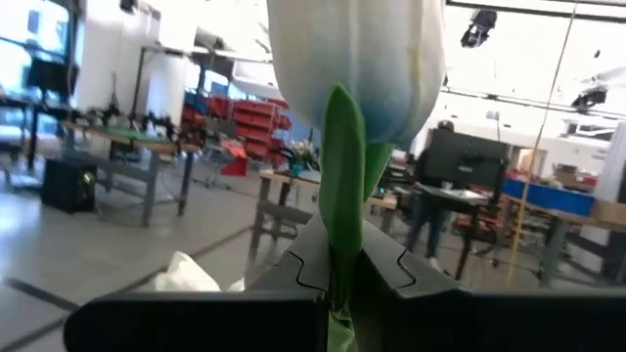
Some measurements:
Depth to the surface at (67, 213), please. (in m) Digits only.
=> 3.1
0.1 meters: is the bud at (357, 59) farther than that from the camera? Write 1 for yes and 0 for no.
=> 0
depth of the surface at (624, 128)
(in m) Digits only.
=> 4.4
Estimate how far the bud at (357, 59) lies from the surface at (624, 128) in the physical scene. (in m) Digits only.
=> 6.2
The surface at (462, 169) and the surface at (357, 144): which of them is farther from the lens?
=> surface at (462, 169)
